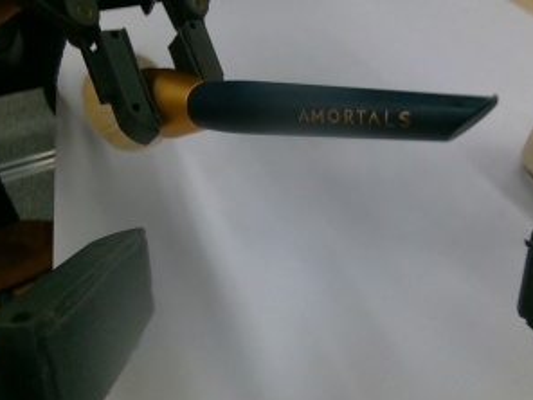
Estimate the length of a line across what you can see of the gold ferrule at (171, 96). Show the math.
True size ≈ 2.5 cm
Opposite edges: (171, 71), (171, 137)
Apparent size = 137 − 71 = 66 px
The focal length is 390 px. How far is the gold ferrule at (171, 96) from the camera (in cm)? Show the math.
Depth = focal length × true size / apparent size = 390 × 2.5 / 66 = 14.8 cm
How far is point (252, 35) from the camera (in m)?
0.403
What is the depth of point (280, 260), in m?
0.234
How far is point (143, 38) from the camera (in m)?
0.402
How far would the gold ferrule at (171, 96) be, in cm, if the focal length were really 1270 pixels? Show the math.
Depth = focal length × true size / apparent size = 1270 × 2.5 / 66 = 48.1 cm
